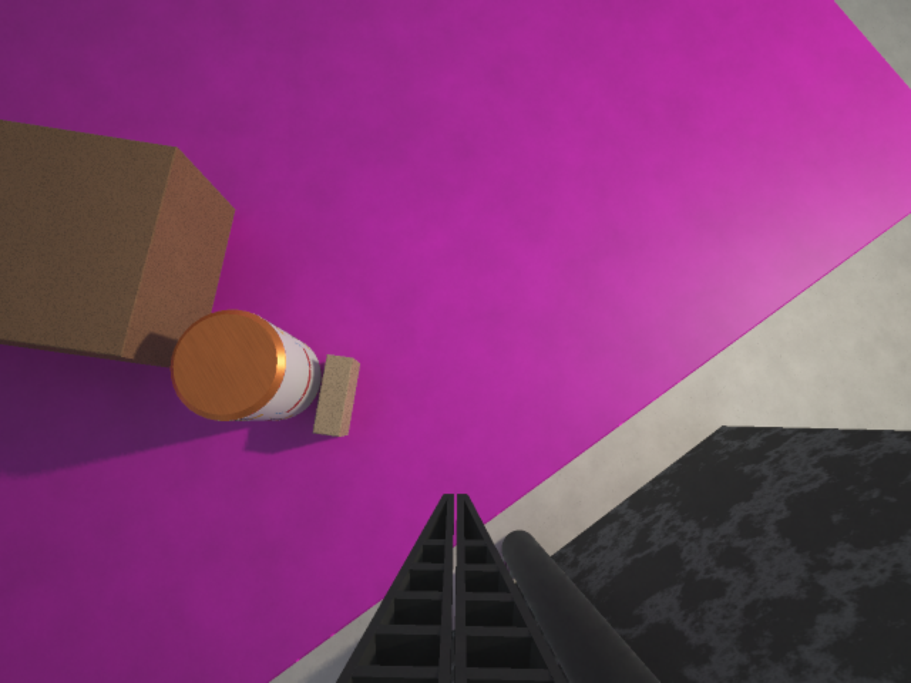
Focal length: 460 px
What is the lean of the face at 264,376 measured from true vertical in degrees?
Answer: 90 degrees.
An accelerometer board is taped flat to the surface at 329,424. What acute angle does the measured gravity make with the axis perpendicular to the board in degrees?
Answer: 0 degrees.
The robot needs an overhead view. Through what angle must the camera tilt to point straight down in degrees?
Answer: 10 degrees.
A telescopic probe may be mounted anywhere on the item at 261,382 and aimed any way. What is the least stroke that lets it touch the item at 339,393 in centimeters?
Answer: 1 cm.
